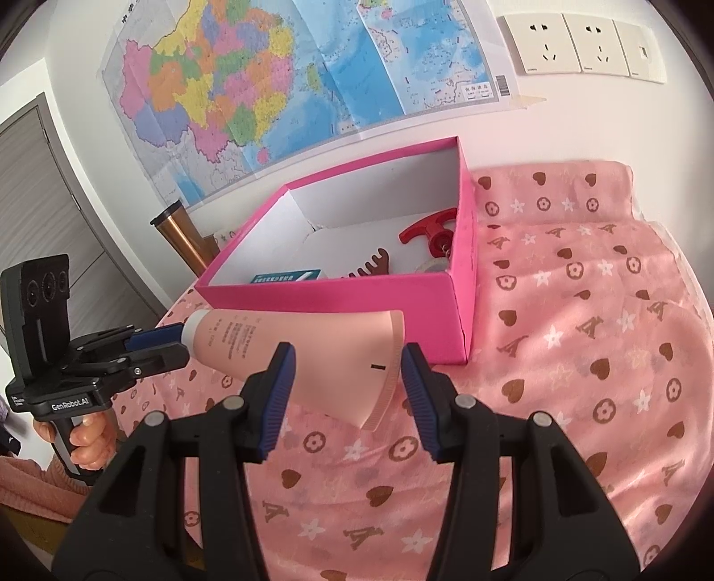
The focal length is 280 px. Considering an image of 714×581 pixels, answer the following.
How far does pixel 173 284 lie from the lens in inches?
48.04

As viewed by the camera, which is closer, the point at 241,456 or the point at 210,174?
the point at 241,456

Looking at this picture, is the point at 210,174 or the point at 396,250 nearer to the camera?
the point at 396,250

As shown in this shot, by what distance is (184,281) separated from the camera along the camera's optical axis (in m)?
1.144

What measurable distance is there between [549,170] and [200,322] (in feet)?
1.364

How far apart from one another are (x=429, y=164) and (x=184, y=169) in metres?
0.594

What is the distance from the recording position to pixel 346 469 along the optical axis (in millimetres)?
175

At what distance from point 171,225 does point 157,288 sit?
1102mm

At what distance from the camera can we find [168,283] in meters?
1.235

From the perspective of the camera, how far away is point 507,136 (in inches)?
11.04

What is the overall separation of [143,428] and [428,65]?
1.342 ft

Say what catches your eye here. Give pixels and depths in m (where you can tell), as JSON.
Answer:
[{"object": "copper tumbler", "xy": [179, 237], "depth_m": 0.522}, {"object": "box", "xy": [335, 297], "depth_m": 0.196}, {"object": "pink patterned blanket", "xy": [580, 358]}]

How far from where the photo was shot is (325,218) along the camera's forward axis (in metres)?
0.465

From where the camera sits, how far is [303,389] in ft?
0.406

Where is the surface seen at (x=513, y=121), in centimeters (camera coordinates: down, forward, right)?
(-20.5, 26.2, 21.5)

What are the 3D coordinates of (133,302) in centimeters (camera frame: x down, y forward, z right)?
(12.3, 119.6, -119.0)

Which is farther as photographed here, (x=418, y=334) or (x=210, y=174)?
(x=210, y=174)

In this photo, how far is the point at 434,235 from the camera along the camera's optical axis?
28.3cm
